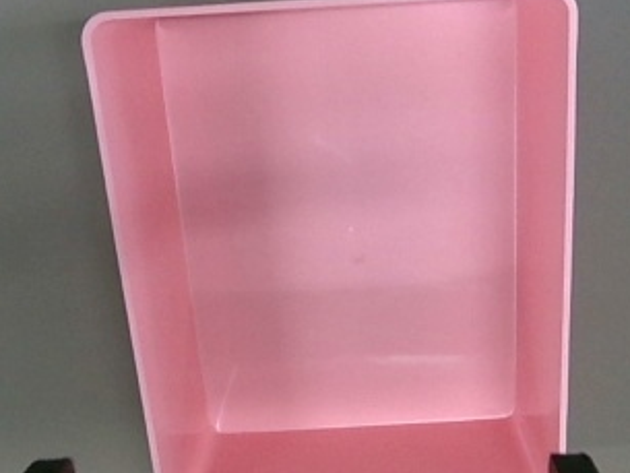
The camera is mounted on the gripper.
From where the picture was taken, the point at (457, 370) is about 561 mm away.
The point at (350, 306) lies at a distance from the point at (484, 226) of about 106 mm.
Seen from the camera, the point at (519, 240) lies at a depth of 517 mm.
The camera's distance to the point at (350, 306) comes out to 546 mm.
Measured from the camera, the point at (50, 213) is 533 mm away.
Seen from the camera, the point at (583, 162) lies at a depth of 500 mm.
